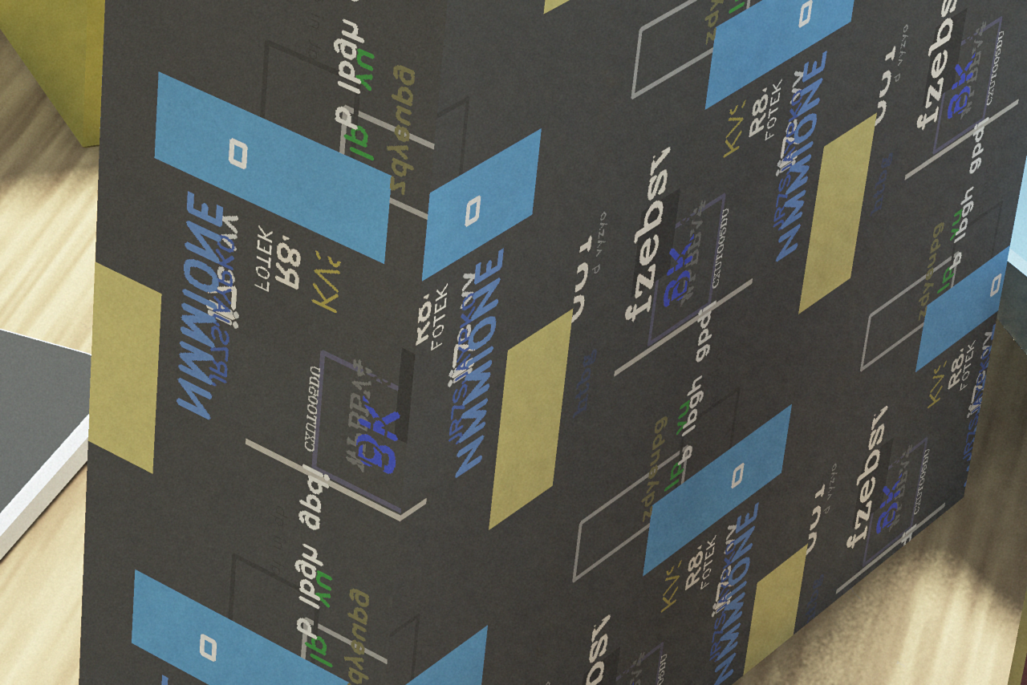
what's the real distance point (853, 84) to point (740, 437)
approximately 5.9 centimetres
How far away does point (853, 84) sit from the point where this was shot?
approximately 57.9 centimetres
I want to know how far point (862, 587) is from the camera.
approximately 65.8 centimetres
Between point (187, 297) and point (919, 351), how much farther out is the latter?
approximately 11.8 centimetres
